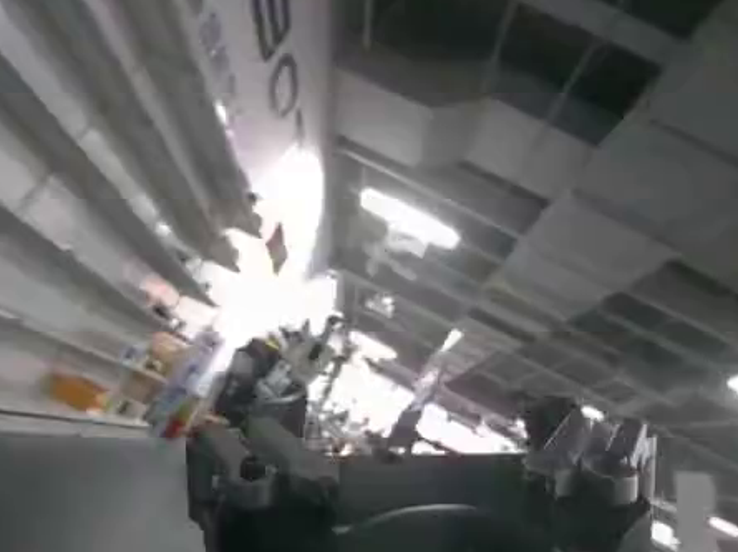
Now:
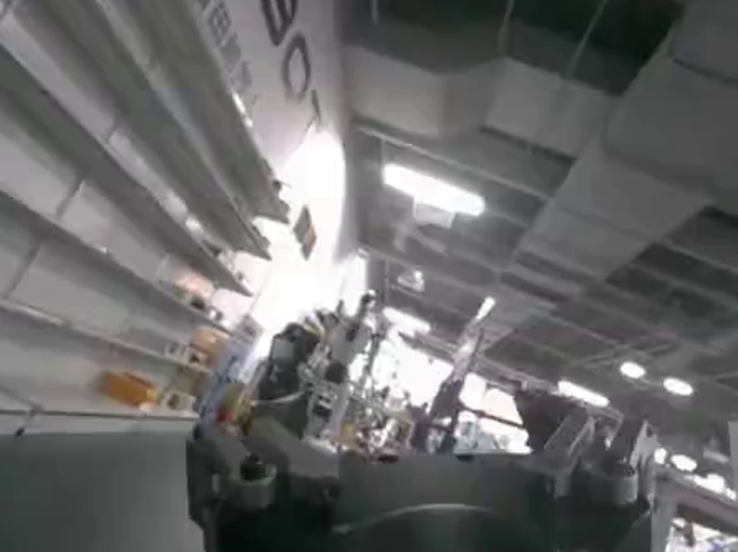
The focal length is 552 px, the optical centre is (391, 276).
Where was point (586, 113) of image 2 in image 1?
[562, 159]
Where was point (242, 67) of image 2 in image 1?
[229, 79]
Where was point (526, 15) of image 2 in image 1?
[513, 60]
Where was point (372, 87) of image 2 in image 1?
[357, 111]
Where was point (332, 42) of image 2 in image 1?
[321, 64]
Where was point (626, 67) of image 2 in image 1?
[603, 120]
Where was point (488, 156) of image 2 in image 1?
[465, 191]
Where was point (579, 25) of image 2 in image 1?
[562, 75]
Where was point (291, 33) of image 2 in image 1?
[280, 51]
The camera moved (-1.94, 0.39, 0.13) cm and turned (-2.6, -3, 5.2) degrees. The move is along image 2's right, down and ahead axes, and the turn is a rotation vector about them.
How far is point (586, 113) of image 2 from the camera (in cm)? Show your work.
Same point in image 1: (562, 159)
Lens distortion: small
With the camera's turn undone = (562, 159) rotated by (2.6, 3, -5.2) degrees = (583, 113)
Shift in x = 583 - 586 = -3 px, too small to triangulate
Estimated depth ≈ 436.3 cm
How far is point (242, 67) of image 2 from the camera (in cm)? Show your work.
Same point in image 1: (229, 79)
Lens distortion: small
With the camera's turn undone = (229, 79) rotated by (2.6, 3, -5.2) degrees = (239, 68)
Shift in x = 239 - 242 = -3 px, too small to triangulate
Estimated depth ≈ 324.3 cm
